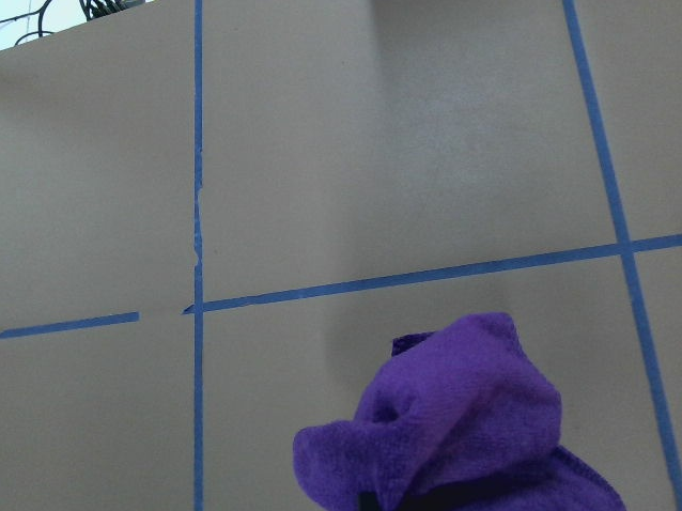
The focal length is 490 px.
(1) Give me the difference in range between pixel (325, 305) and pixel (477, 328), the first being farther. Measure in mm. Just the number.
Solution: 239
